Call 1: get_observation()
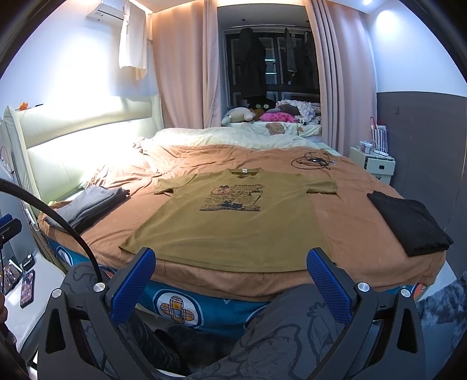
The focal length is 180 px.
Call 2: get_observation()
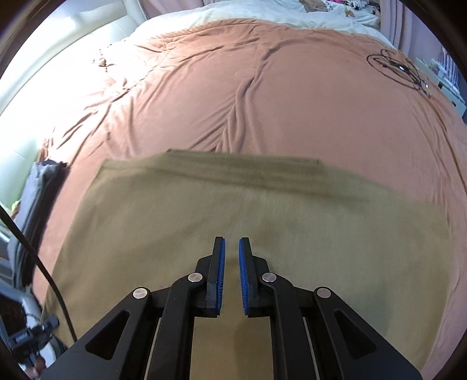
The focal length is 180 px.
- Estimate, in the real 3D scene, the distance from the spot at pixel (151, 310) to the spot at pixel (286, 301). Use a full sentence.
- The spot at pixel (151, 310) and the spot at pixel (286, 301) are 0.059 m apart.
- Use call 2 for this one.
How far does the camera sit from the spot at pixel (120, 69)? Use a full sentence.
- In camera coordinates, the spot at pixel (120, 69) has a depth of 0.480 m.
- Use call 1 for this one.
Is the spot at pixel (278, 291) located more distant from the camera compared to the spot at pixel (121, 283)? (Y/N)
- Y
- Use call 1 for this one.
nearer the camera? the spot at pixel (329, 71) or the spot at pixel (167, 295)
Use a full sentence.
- Checking the spot at pixel (329, 71) against the spot at pixel (167, 295), the one with less depth is the spot at pixel (167, 295).
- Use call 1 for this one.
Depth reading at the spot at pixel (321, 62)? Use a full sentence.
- Seen from the camera, the spot at pixel (321, 62) lies at a depth of 0.841 m.
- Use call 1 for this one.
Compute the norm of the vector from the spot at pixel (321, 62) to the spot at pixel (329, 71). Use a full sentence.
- A string stretched from the spot at pixel (321, 62) to the spot at pixel (329, 71) would measure 0.079 m.
